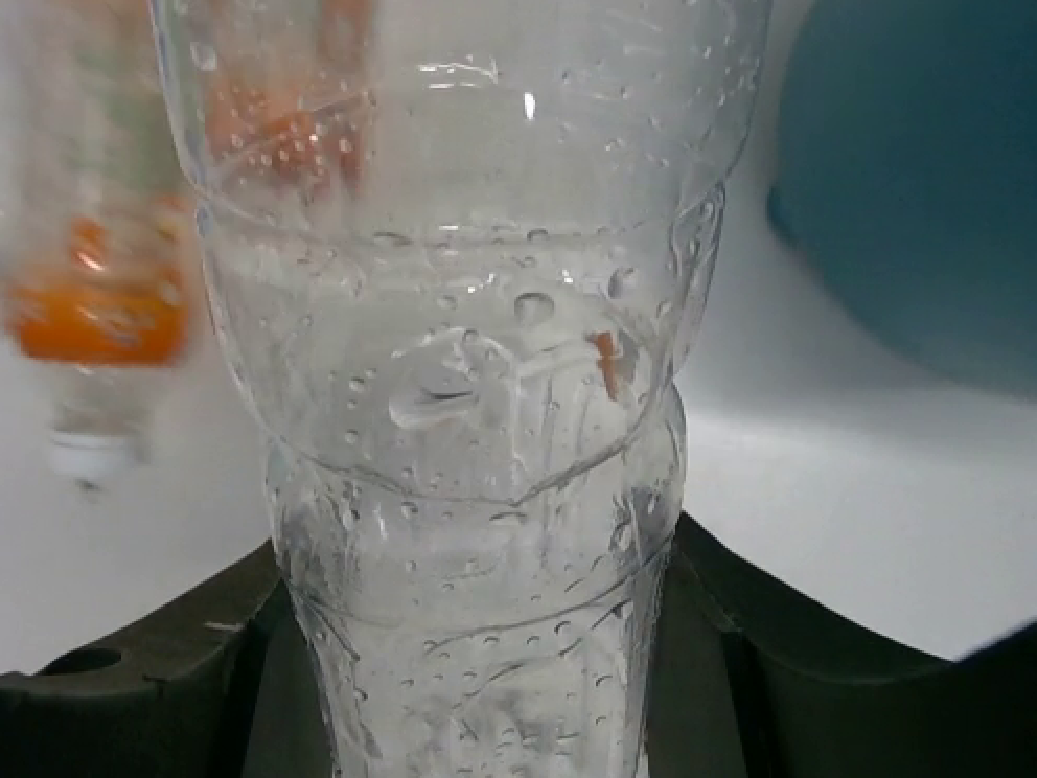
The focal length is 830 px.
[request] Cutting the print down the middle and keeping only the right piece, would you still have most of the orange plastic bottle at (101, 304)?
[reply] no
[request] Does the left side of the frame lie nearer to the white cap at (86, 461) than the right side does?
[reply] yes
